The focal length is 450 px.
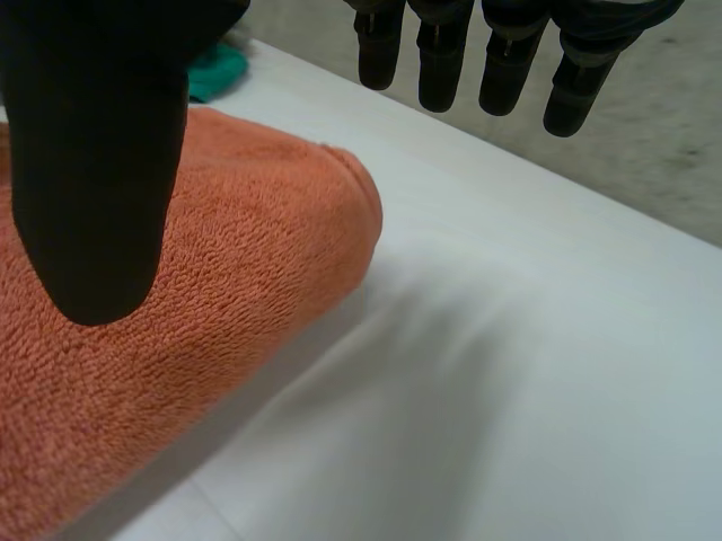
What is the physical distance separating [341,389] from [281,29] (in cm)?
71.9

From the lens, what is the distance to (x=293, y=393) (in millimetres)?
249

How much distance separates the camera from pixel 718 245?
1.579 feet

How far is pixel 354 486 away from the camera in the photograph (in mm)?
220

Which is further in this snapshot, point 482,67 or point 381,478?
point 482,67

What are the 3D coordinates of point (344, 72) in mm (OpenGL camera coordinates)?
(-20, 315, -718)

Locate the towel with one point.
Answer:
[202,327]

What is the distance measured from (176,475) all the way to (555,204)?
0.42m

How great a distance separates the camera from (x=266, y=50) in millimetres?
750

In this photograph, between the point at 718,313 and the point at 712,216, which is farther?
the point at 712,216

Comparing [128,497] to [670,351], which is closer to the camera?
[128,497]

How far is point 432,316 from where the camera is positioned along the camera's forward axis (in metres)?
0.31

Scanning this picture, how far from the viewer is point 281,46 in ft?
2.57

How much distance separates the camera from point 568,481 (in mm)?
240

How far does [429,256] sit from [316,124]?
0.754 feet

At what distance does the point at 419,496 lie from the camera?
22.2 cm

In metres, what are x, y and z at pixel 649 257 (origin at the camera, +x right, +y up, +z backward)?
(0.276, 0.009, -0.417)

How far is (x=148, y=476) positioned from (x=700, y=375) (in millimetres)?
355
